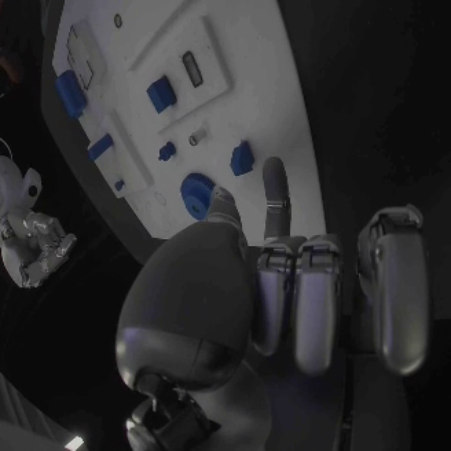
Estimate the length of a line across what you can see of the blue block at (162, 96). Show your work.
Physical size ~ 2.1 cm
Edge pixels: (155, 82), (167, 106)
Size in pixels = sqrt((167 - 155)**2 + (106 - 82)**2) = 27 px
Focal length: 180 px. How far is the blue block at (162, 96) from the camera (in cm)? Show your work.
Distance = focal length * physical size / size in pixels = 180 * 2.1 / 27 = 14.0 cm
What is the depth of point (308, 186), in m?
0.167
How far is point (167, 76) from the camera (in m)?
0.142
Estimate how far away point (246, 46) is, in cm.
11.4
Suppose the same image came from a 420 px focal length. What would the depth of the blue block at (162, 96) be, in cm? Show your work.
Distance = focal length * physical size / size in pixels = 420 * 2.1 / 27 = 32.7 cm
